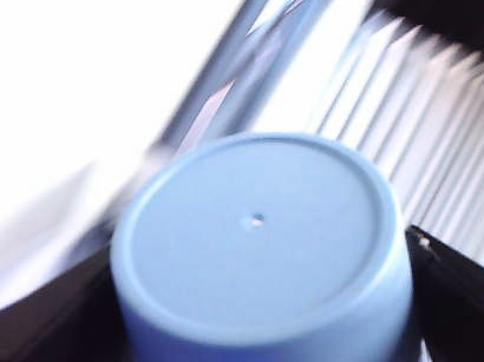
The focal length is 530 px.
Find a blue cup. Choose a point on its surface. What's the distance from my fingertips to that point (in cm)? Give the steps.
Where the fingertips would meet: pixel (272, 245), depth ≈ 13.3 cm
Blue cup: pixel (262, 272), depth ≈ 9.3 cm
Forward = object depth - fingertip depth = 9.3 - 13.3 = -4.0 cm
Right of the fingertips ≈ -0.2 cm
Down from the fingertips ≈ -0.3 cm
Distance = sqrt(forward^2 + right^2 + down^2) = sqrt((-4.0)^2 + (-0.2)^2 + (-0.3)^2) = 4.0 cm
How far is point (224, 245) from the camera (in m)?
0.098
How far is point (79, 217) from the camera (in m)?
1.334
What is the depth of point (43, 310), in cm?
9.1
